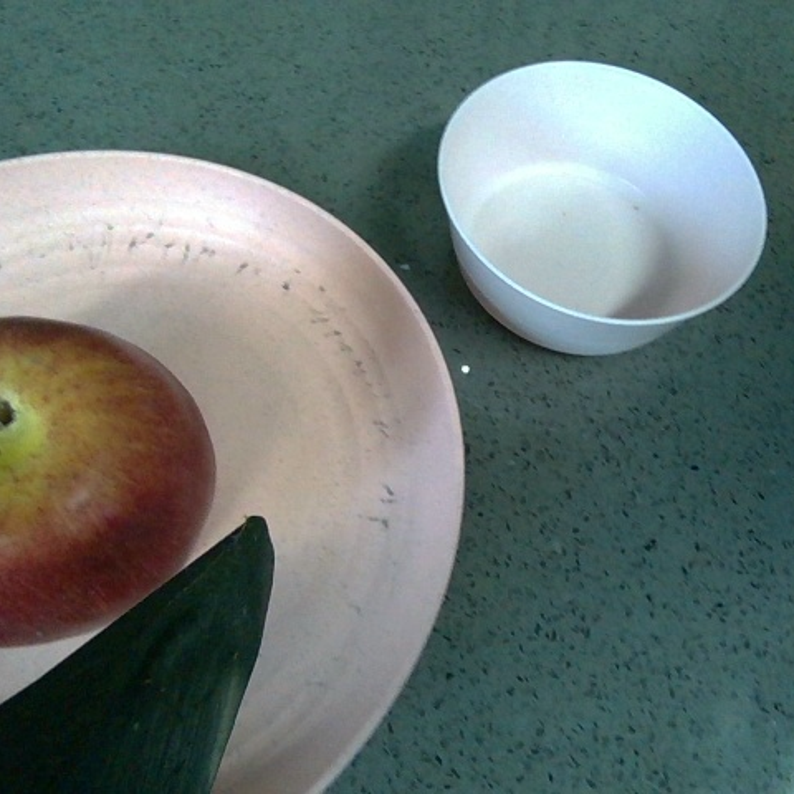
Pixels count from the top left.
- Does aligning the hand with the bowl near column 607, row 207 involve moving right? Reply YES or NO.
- YES
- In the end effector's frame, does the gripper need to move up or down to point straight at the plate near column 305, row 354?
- down
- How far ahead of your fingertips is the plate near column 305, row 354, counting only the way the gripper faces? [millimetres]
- ~133 mm
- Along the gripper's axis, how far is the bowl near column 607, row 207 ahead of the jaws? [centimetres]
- ~20.9 cm
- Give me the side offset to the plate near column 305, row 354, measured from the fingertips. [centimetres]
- left by 6.7 cm
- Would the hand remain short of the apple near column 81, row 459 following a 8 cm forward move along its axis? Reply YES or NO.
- NO
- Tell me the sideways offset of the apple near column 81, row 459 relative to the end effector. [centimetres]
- left by 9.1 cm
